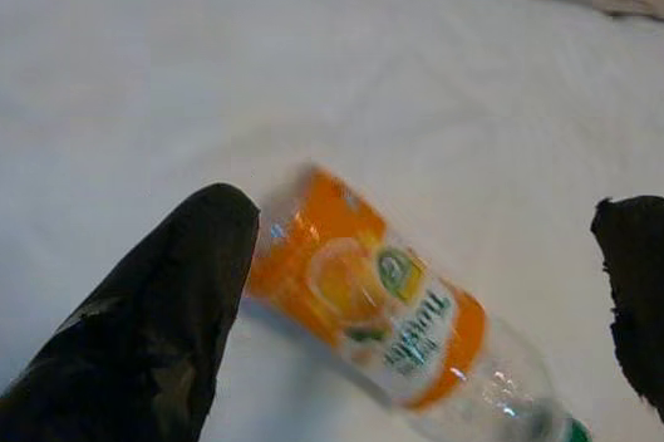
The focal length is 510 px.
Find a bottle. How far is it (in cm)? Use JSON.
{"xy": [392, 320], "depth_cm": 19.1}
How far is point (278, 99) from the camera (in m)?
0.264
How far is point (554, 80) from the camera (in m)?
0.417
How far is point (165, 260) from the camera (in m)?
0.071
